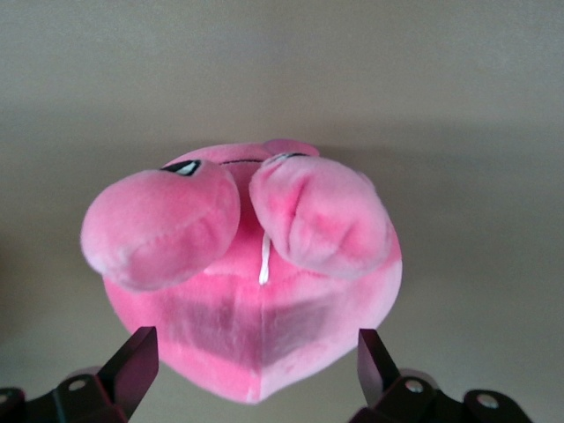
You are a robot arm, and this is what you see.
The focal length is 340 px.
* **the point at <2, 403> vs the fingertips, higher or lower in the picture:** lower
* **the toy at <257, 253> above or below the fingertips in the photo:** above
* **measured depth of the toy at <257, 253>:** 13.6cm
